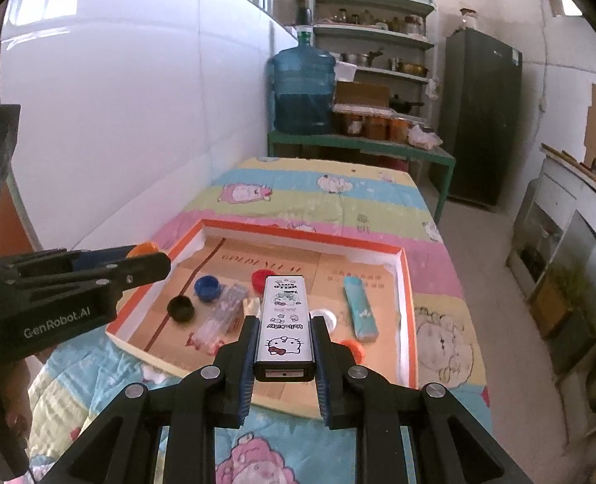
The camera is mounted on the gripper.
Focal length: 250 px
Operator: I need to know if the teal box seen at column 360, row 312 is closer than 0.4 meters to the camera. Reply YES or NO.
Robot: YES
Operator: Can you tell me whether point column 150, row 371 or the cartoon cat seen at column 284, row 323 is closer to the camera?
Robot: cartoon cat seen at column 284, row 323
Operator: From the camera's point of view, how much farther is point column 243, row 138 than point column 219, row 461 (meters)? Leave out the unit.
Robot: 0.622
